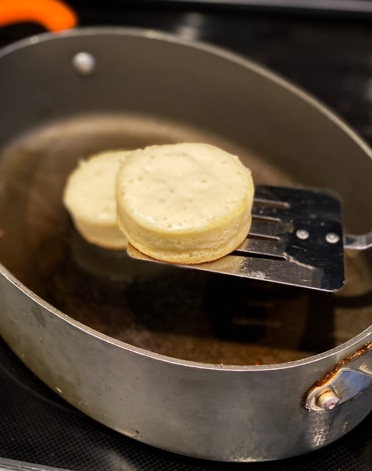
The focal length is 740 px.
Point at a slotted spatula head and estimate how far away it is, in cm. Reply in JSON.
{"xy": [287, 240], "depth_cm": 46.5}
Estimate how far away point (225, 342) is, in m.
0.501
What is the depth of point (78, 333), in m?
0.397
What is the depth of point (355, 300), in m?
0.525
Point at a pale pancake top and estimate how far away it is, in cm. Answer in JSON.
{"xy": [183, 187], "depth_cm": 43.7}
